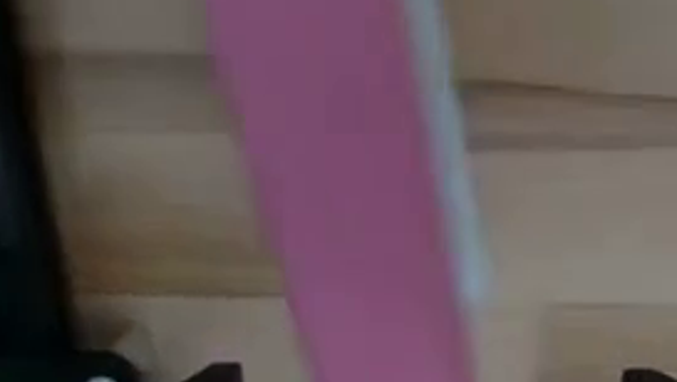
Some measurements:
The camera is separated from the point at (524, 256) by 8.4 in.
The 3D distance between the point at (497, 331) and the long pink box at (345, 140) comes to 4.4 in.
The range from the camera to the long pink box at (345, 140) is 5.2 in.
